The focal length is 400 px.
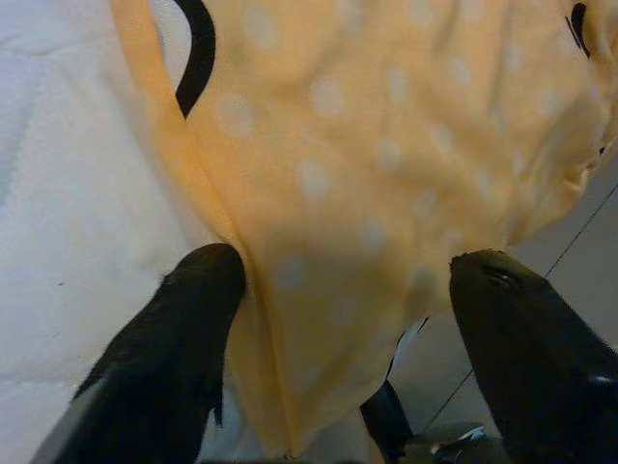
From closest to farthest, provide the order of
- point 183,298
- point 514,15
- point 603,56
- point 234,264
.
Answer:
1. point 183,298
2. point 234,264
3. point 514,15
4. point 603,56

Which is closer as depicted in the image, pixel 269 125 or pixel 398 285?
pixel 269 125

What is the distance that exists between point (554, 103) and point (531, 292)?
0.136m

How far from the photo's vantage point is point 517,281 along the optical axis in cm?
7.8

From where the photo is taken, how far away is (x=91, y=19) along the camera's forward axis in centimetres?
11.5

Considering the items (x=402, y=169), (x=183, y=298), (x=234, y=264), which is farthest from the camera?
(x=402, y=169)

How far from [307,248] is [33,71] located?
3.73 inches

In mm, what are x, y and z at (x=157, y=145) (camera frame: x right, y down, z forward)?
(-41, -23, 103)

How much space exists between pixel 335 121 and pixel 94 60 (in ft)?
0.243

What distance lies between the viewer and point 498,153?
15.5cm

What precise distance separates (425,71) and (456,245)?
62mm

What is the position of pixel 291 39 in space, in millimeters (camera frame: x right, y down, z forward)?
(-6, -53, 106)

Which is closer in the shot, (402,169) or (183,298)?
(183,298)

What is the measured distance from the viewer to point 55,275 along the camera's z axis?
4.14 inches

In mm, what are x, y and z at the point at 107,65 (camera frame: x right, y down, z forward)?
(-61, -50, 116)

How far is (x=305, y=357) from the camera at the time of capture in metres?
0.122

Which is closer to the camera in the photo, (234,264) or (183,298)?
(183,298)

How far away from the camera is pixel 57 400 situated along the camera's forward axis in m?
0.105

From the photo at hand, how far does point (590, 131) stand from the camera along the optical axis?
0.198m

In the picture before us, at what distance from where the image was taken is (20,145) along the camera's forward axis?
0.108m

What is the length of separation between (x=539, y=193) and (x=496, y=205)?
0.054m

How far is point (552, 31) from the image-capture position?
6.45 inches

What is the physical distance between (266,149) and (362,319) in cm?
6.2
